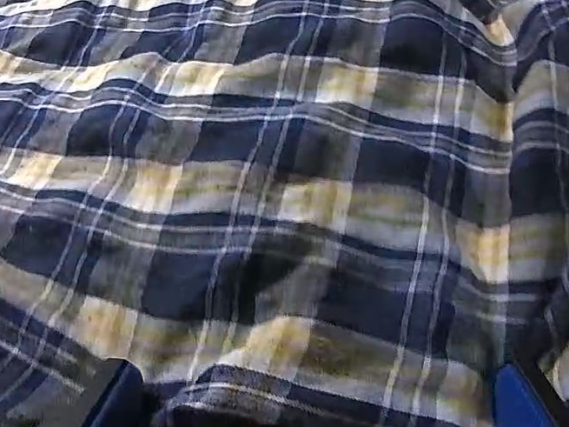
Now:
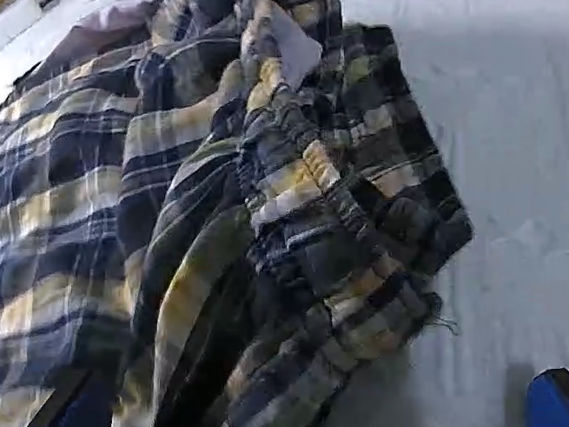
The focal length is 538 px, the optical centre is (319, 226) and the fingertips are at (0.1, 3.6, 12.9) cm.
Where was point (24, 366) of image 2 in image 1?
[329, 281]
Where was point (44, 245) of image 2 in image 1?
[361, 129]
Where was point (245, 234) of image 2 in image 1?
out of view
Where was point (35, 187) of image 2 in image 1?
[354, 55]
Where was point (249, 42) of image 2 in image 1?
out of view
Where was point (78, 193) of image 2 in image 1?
[419, 91]
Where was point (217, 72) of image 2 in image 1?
out of view
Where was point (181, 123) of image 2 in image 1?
out of view
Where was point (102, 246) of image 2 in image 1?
[455, 172]
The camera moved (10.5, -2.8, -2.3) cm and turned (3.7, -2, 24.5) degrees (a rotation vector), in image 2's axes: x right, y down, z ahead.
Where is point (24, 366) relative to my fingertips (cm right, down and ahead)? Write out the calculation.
In image 1: (329, 281)
Lens distortion: too large to triangulate
Depth by eye ≈ 14.7 cm
Right of the camera ≈ -9.3 cm
Down from the camera ≈ 4.4 cm
From the fingertips = (right, down, depth) - fingertips = (-9.3, 4.4, 14.7) - (0.1, 3.6, 12.9) = (-9.4, 0.8, 1.8) cm
Would closing now pinch that exact spot? no
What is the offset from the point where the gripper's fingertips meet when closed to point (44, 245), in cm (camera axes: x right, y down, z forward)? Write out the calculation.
In image 1: (361, 129)
Lens distortion: too large to triangulate
Depth by eye ≈ 17.2 cm
Right of the camera ≈ -9.7 cm
Down from the camera ≈ 0.7 cm
From the fingertips = (right, down, depth) - fingertips = (-9.7, 0.7, 17.2) - (0.1, 3.6, 12.9) = (-9.8, -2.9, 4.3) cm
Would closing now pinch that exact spot? no
